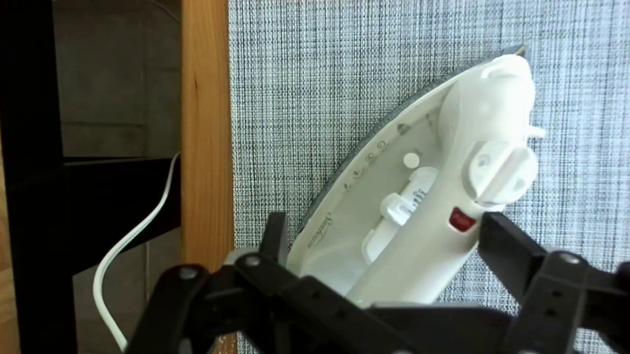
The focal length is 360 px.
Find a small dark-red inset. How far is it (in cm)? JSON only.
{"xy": [461, 220], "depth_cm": 16.4}
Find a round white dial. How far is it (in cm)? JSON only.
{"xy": [502, 172], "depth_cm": 16.0}
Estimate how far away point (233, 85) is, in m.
0.275
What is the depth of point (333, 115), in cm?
27.1
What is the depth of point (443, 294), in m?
0.287
